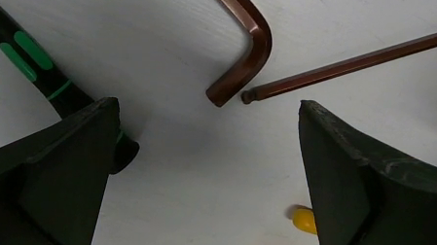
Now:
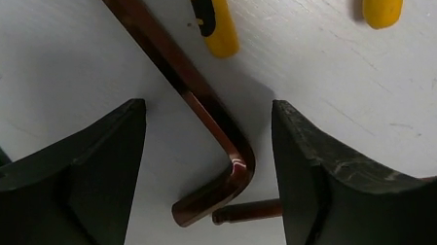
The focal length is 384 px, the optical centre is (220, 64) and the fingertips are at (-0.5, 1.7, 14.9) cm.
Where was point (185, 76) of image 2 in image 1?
out of view
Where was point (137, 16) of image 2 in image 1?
out of view
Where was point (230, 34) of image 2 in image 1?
out of view
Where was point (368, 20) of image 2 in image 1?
out of view
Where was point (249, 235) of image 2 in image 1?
[275, 112]
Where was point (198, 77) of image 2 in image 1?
out of view
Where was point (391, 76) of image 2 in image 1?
out of view
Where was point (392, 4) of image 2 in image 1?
out of view
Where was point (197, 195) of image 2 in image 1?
[225, 76]
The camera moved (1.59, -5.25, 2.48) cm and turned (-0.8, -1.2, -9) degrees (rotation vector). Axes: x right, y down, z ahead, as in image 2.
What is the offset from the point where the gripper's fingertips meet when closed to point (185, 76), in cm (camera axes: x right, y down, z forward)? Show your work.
Match in image 1: out of view, so can't triangulate
Depth by eye ≈ 14.3 cm
Right of the camera = (x - centre x) × depth / focal length = (185 - 220) × 14.3 / 384 = -1.3 cm
Down from the camera = (y - centre y) × depth / focal length = (76 - 64) × 14.3 / 384 = 0.4 cm
Offset = (right, down, depth) - fingertips = (-1.3, 0.4, 14.3) - (-0.5, 1.7, 14.9) = (-0.8, -1.3, -0.6) cm
If I closed now, would that point be between the fingertips? maybe
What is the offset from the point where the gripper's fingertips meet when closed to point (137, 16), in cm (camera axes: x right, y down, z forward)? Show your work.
Match in image 1: out of view, so can't triangulate
Depth by eye ≈ 13.3 cm
Right of the camera = (x - centre x) × depth / focal length = (137 - 220) × 13.3 / 384 = -2.9 cm
Down from the camera = (y - centre y) × depth / focal length = (16 - 64) × 13.3 / 384 = -1.7 cm
Offset = (right, down, depth) - fingertips = (-2.9, -1.7, 13.3) - (-0.5, 1.7, 14.9) = (-2.4, -3.4, -1.6) cm
If I closed now, would that point be between the fingertips? no
